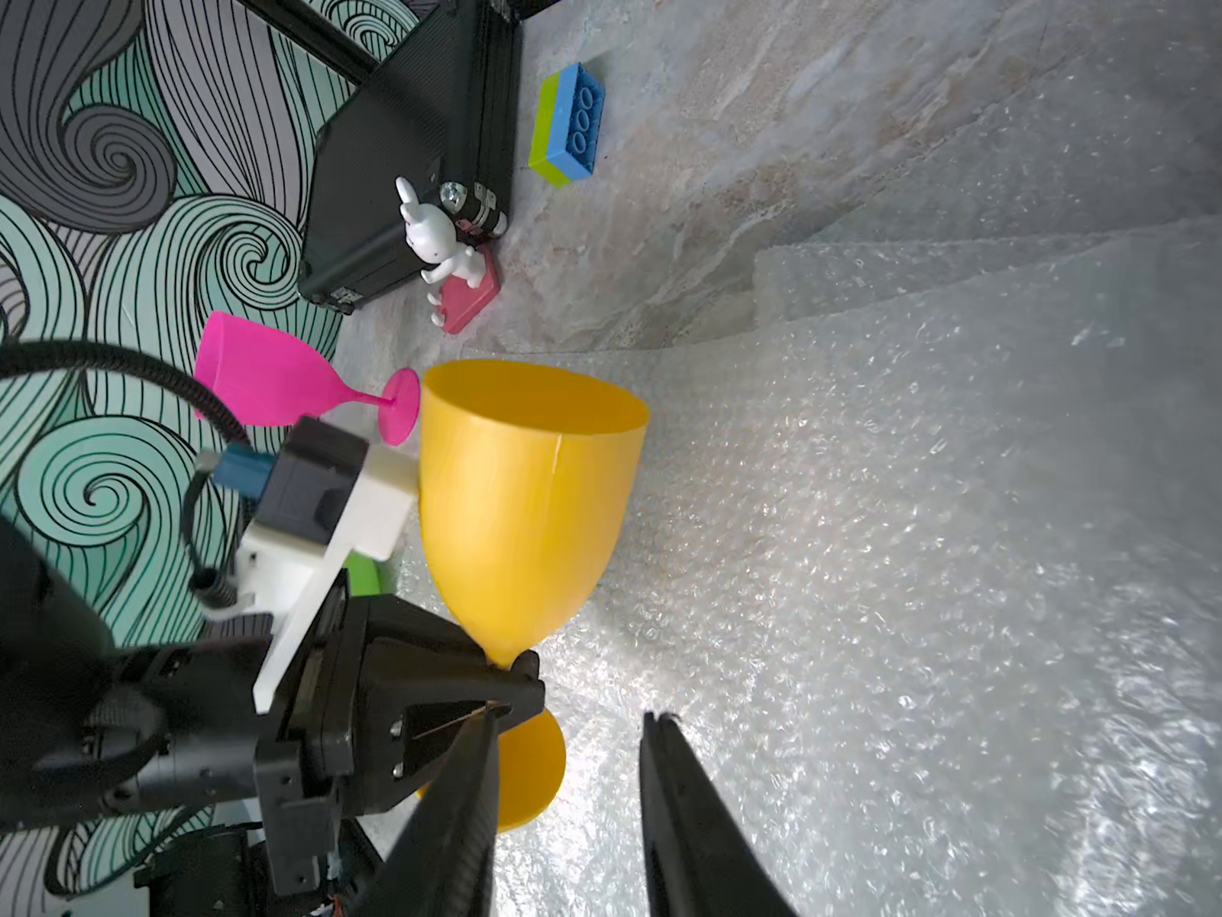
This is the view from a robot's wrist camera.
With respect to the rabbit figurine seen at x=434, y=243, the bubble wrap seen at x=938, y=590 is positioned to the right in the frame.
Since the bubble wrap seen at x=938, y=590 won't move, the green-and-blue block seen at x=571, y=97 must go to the right in the image to meet it.
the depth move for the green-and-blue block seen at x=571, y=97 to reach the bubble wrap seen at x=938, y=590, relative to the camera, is closer
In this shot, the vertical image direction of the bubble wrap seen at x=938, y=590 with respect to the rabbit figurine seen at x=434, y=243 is down.
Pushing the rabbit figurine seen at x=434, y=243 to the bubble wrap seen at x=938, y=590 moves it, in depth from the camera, closer
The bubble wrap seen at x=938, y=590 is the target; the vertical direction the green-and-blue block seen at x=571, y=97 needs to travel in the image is down.
